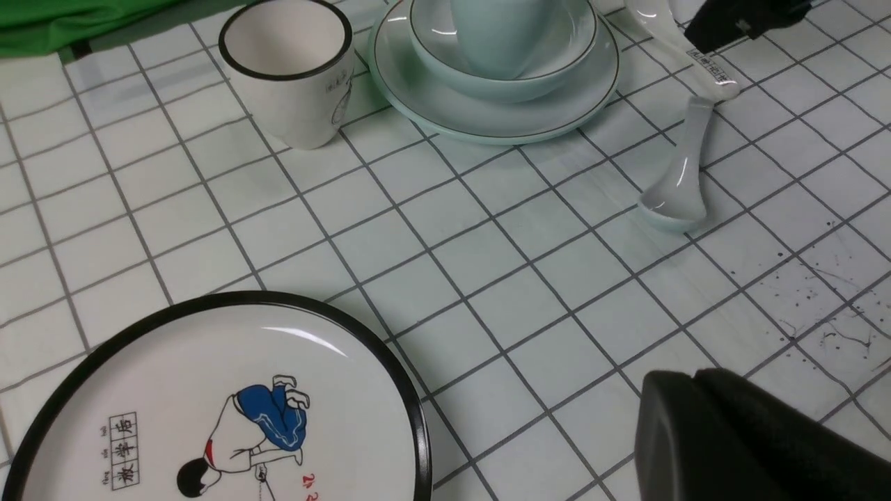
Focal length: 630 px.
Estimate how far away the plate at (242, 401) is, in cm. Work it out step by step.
True span ≈ 17.5 cm
Edges: (51, 396), (417, 396)
Apparent span = 417 − 51 = 366 px
Distance = focal length × true span / apparent span = 630 × 17.5 / 366 = 30.1 cm
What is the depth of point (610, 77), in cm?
44.9
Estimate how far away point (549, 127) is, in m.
0.425
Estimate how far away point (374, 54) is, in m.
0.448
